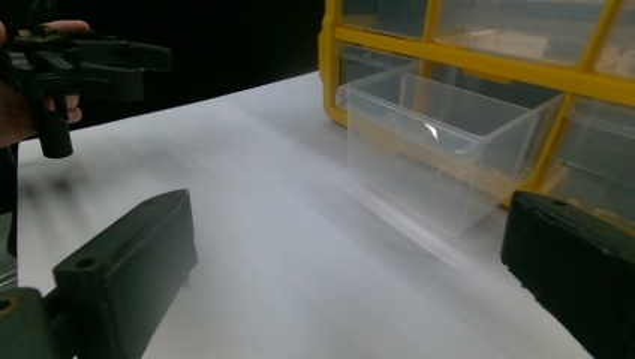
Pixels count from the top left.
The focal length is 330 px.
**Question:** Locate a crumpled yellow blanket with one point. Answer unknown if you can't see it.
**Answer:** unknown

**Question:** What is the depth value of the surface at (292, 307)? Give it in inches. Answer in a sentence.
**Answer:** Along the camera's viewing axis, the surface at (292, 307) is 8.2 in out.

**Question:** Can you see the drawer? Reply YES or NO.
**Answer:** YES

